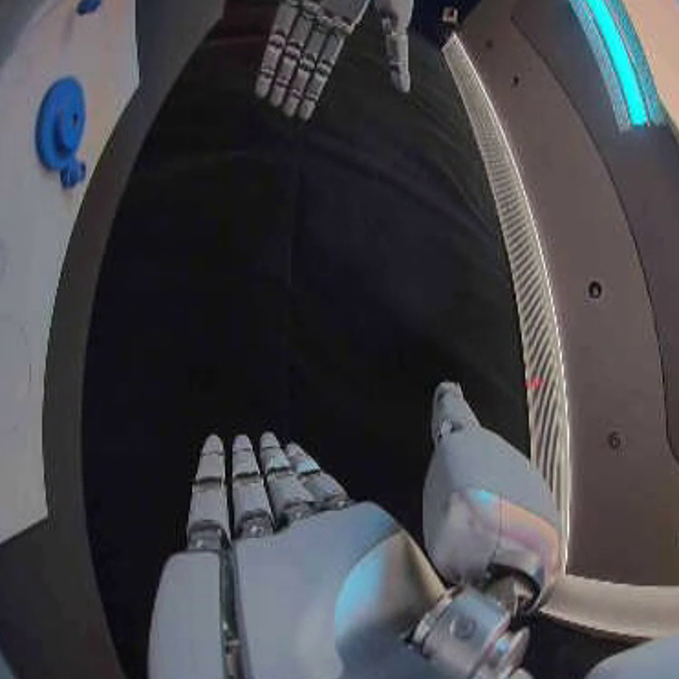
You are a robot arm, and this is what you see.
What distance is the spot at pixel 546,207 from the camera at? Use metres.
Answer:
1.18 m or so.
distance from camera to the spot at pixel 502,112? Use metres.
Answer:
I'd say 1.45 m.
Which is closer to where the photo was taken from, the spot at pixel 557,229 or the spot at pixel 520,202?
Answer:
The spot at pixel 557,229 is the nearer one.
camera to the spot at pixel 542,247 distance pls
Use metres.
Answer:
It's about 1.23 m away.
